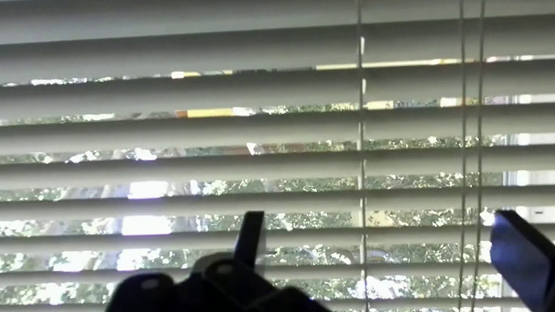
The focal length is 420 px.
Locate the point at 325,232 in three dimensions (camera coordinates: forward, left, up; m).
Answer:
(0.232, -0.027, -0.043)

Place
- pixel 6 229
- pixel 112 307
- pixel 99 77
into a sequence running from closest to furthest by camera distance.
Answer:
pixel 112 307, pixel 99 77, pixel 6 229

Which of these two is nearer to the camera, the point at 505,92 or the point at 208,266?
the point at 208,266

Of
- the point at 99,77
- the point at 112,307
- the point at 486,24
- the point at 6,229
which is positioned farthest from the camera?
the point at 6,229

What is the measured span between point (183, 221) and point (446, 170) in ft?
0.48

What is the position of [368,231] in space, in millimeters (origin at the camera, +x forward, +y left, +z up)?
(228, -50, -42)

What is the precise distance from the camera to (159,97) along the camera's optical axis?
220mm

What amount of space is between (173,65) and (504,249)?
0.562 ft

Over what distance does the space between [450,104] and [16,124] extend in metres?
0.23

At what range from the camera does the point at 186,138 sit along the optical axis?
0.22 m

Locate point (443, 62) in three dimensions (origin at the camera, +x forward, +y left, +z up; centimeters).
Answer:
(20.4, -8.2, 4.6)

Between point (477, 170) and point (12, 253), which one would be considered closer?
point (477, 170)

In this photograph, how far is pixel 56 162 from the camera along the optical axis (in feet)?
0.79

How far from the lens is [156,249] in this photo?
242mm

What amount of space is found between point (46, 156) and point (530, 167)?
25.6 centimetres

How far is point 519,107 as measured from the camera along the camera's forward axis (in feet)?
0.67

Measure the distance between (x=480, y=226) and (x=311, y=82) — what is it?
11.5 cm

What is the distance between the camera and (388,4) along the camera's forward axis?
19.9cm

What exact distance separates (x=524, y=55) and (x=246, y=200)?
0.16 meters

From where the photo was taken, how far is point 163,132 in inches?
8.78

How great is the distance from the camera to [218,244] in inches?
9.20

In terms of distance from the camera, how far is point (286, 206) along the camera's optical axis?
8.93 inches
